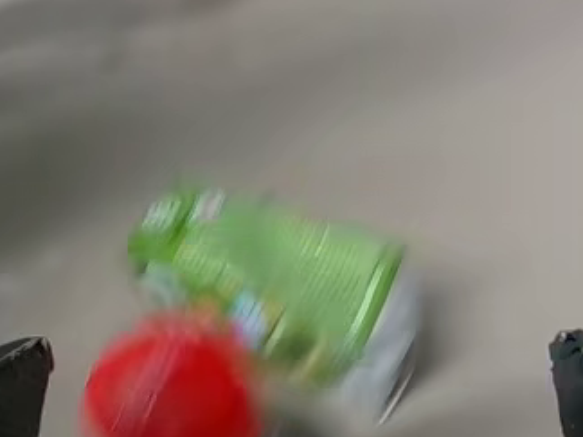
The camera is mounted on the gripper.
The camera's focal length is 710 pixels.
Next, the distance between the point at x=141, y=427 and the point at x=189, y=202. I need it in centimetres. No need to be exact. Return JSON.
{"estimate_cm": 16}

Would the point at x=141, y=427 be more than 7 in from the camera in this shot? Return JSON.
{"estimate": false}

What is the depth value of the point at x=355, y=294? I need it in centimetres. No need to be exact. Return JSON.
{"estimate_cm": 23}

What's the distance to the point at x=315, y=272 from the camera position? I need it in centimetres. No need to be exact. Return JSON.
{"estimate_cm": 24}

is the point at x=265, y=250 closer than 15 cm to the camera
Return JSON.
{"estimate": false}

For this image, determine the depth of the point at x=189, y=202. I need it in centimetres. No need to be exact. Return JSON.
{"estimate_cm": 27}

